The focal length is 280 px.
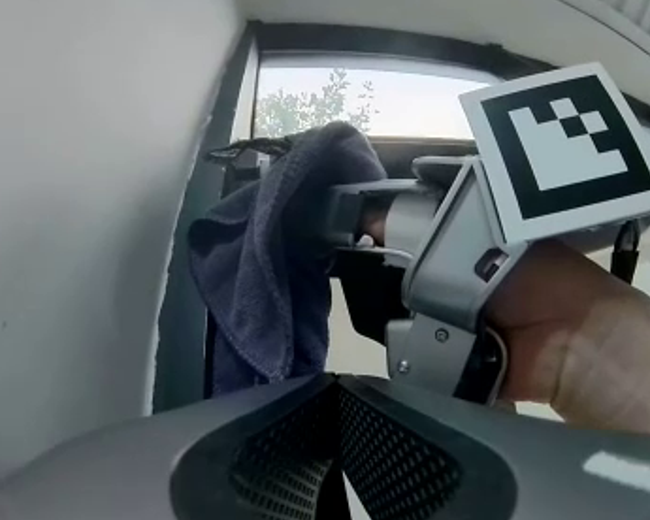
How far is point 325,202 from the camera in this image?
14.6cm

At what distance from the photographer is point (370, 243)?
5.28 inches

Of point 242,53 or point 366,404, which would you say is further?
point 242,53

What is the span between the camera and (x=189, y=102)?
24.2cm

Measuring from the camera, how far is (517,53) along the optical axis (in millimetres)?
889

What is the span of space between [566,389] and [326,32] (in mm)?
1074

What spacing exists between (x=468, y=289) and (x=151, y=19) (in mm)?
253

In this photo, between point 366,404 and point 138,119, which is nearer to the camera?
point 366,404

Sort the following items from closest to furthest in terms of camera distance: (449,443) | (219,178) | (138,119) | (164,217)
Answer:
(449,443) < (138,119) < (164,217) < (219,178)

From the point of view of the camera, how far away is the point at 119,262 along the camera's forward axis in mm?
129

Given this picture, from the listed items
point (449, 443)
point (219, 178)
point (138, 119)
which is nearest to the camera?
point (449, 443)

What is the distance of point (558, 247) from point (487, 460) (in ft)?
0.25

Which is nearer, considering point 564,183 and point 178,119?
point 564,183

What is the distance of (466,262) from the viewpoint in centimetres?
8.8

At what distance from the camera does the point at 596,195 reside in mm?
66

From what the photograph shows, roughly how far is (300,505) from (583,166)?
0.487 feet

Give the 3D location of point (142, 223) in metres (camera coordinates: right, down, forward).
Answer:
(-0.111, -0.021, 0.155)

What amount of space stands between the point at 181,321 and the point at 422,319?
0.443 feet

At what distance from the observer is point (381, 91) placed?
33.82 inches

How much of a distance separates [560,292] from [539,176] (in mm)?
42

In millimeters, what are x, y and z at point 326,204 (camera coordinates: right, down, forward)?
(1, -29, 145)

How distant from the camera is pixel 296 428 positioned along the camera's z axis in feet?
0.27

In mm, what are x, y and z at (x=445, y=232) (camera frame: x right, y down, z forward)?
(42, -9, 93)
